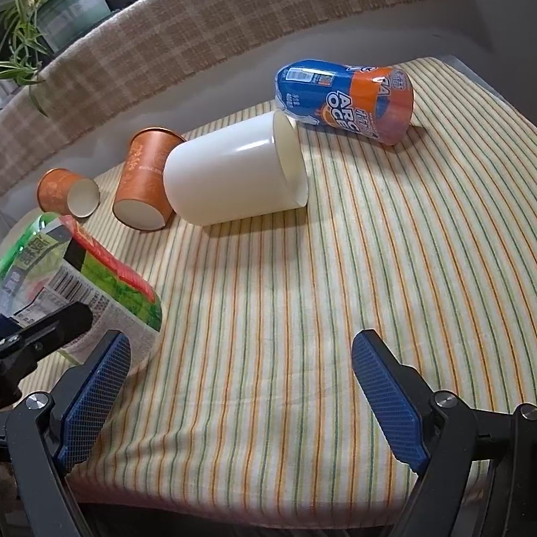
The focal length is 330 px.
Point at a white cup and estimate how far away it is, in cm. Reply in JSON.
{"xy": [245, 169], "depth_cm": 20.9}
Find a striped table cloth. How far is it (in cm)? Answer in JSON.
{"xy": [463, 240], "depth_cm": 17.0}
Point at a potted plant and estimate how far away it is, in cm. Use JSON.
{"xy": [59, 3], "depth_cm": 38.6}
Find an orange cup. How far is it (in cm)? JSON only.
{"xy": [142, 207], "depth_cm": 28.0}
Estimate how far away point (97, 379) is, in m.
0.084
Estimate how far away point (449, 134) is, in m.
0.226
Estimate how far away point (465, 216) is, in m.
0.178
